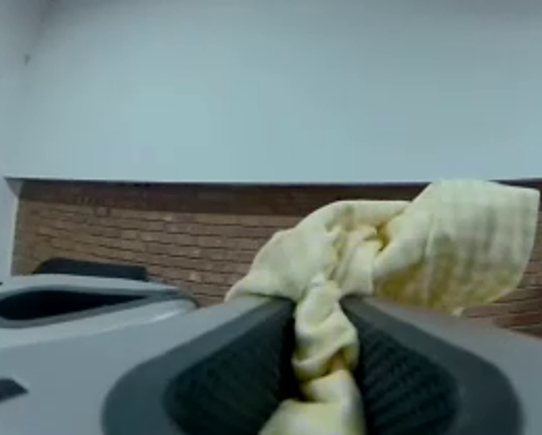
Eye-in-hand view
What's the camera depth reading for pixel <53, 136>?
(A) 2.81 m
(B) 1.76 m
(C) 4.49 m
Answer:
(B) 1.76 m
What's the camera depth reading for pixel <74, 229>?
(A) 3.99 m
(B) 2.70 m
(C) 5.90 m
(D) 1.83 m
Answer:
(D) 1.83 m
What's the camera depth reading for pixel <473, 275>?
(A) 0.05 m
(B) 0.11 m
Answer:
(B) 0.11 m
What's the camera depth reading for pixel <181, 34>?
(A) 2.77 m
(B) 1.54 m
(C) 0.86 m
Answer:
(B) 1.54 m
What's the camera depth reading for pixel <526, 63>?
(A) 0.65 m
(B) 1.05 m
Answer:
(B) 1.05 m
